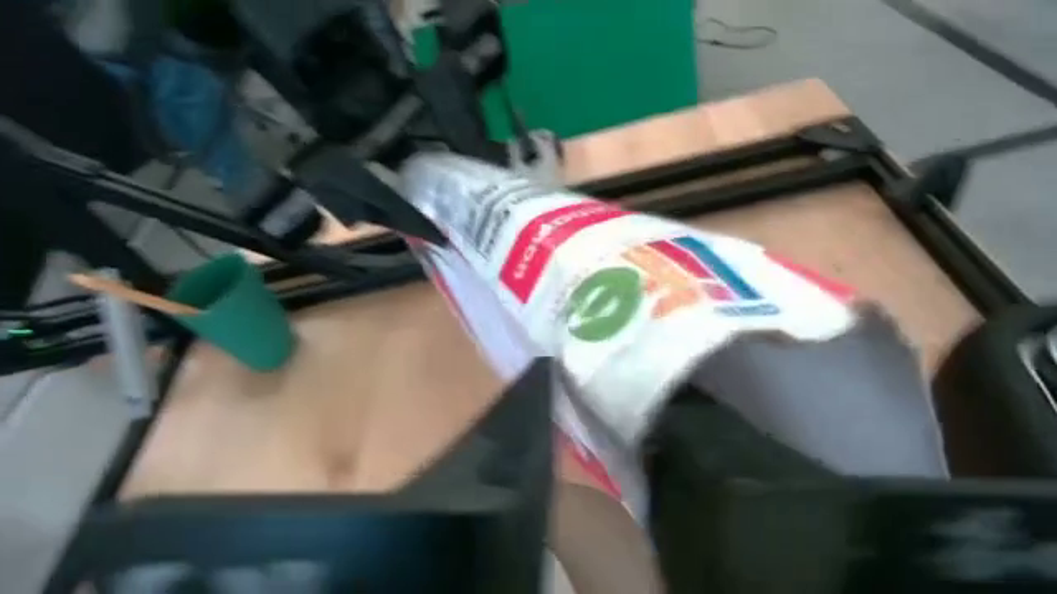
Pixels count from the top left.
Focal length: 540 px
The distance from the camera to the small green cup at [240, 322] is 46.7cm.
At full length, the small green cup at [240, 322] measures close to 11.4cm.
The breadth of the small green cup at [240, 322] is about 6.9cm.
